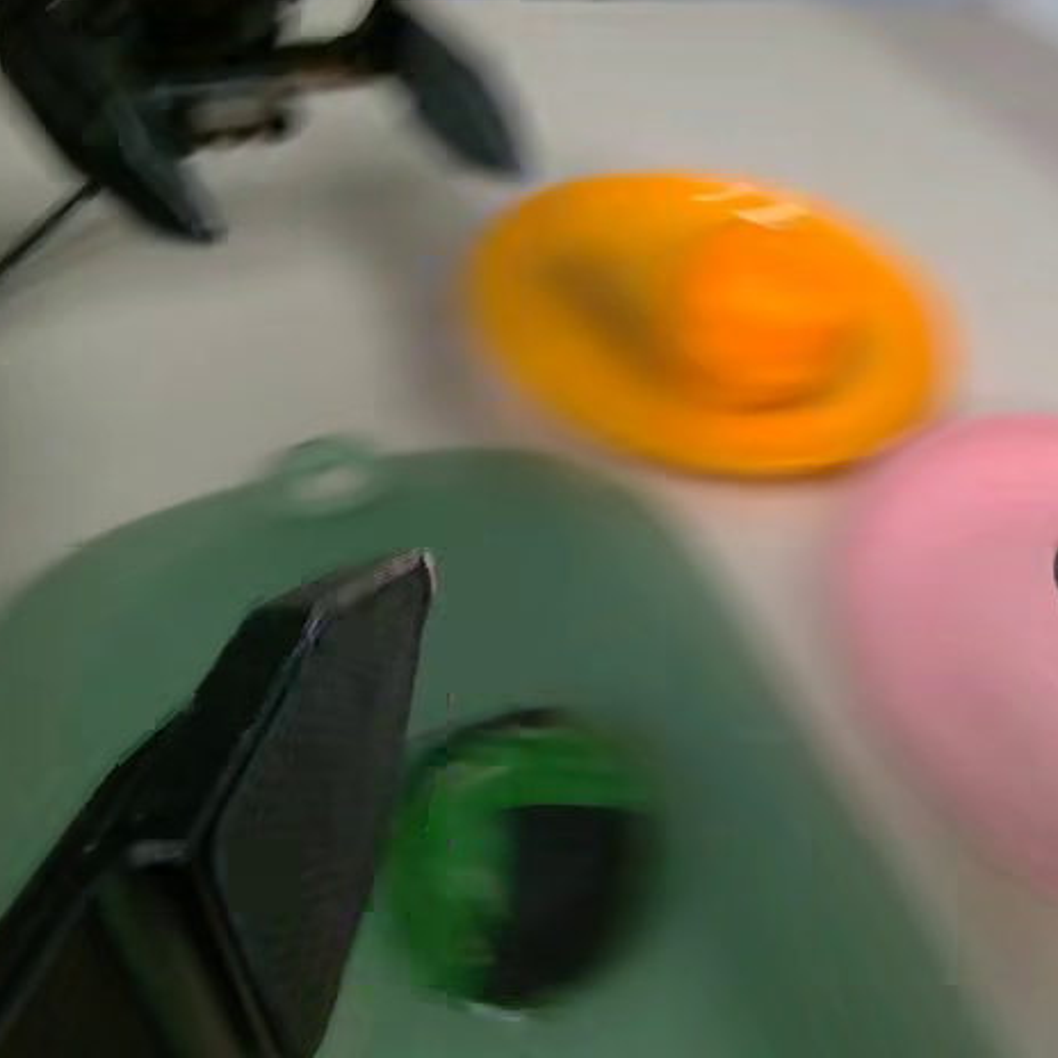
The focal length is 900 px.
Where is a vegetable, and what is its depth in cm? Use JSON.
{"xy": [505, 885], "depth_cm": 17.4}
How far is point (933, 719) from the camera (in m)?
0.266
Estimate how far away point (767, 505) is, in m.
0.321
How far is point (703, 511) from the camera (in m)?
0.313
